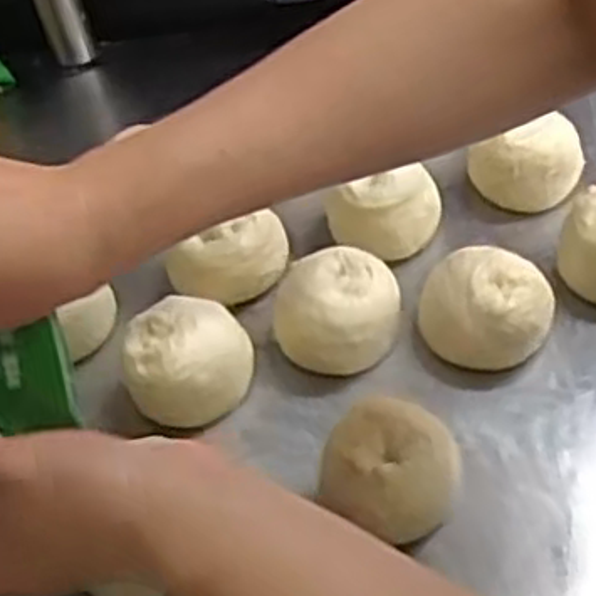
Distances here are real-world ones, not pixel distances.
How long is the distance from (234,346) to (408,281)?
5.07 inches

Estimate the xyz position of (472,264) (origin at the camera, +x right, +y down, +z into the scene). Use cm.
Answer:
(9.7, -1.9, 57.7)

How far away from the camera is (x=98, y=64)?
0.85 m

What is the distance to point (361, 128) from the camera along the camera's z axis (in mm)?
400

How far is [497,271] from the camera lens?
0.57m

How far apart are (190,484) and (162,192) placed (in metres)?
0.11

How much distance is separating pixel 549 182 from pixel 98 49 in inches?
16.02

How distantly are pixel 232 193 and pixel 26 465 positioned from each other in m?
0.12

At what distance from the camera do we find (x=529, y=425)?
22.12 inches

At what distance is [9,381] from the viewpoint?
0.43m

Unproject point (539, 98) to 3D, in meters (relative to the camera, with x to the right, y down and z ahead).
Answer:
(0.097, -0.080, 0.410)

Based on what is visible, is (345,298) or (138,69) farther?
(138,69)

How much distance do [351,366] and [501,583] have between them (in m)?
0.13

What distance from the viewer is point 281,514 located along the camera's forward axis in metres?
0.35

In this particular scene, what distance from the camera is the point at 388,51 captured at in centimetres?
39.0

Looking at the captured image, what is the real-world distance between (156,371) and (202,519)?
220 millimetres

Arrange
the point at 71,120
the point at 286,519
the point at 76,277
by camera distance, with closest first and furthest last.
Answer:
the point at 286,519 < the point at 76,277 < the point at 71,120

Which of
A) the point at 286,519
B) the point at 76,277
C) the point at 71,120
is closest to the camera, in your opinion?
the point at 286,519

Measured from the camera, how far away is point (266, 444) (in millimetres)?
579

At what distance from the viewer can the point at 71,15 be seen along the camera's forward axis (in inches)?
32.59

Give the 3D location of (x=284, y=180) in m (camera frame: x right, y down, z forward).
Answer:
(-0.005, -0.046, 0.405)

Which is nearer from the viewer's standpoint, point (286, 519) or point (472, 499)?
point (286, 519)
